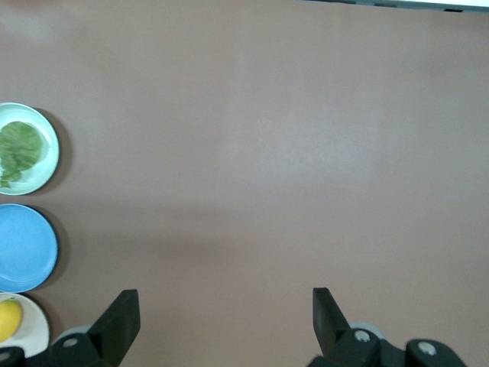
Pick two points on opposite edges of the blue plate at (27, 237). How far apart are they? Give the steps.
Physical span: about 18.2 cm
Edges: (29, 207), (29, 289)
Span in the image = 289 - 207 = 82 px
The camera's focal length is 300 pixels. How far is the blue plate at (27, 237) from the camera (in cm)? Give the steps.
Distance from the camera = focal length * physical span / span in the image = 300 * 18.2 / 82 = 66.6 cm
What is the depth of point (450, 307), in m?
0.64
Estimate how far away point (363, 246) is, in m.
0.64
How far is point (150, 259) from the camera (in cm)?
65.8
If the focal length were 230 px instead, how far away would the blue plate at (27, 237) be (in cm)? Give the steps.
Distance from the camera = focal length * physical span / span in the image = 230 * 18.2 / 82 = 51.0 cm
